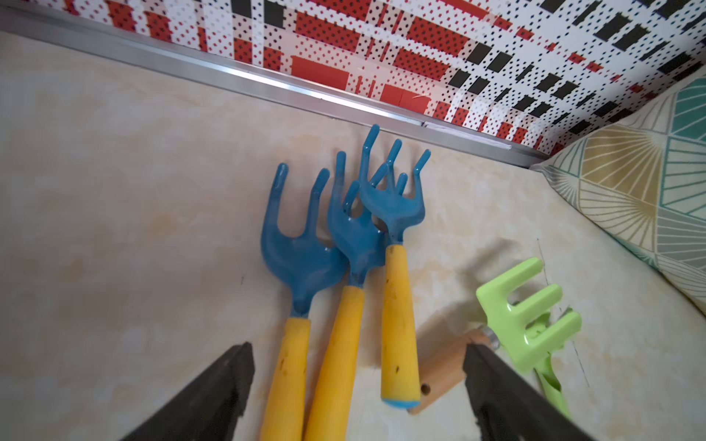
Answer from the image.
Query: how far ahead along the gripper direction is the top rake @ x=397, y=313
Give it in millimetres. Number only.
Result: 68
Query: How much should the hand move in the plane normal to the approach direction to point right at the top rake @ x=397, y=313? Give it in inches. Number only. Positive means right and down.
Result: [+1.2, +2.0]
